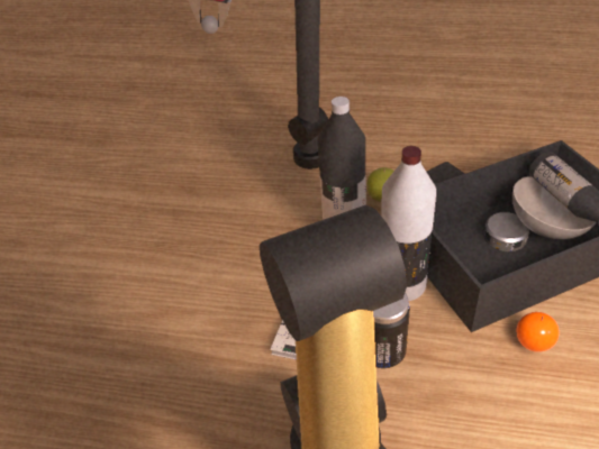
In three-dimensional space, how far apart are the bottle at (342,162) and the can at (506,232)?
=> 36.3 cm
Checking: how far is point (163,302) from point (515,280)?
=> 64.4 cm
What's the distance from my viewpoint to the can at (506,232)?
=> 115.1 cm
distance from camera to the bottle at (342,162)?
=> 106.6 cm
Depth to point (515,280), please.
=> 97.7 cm
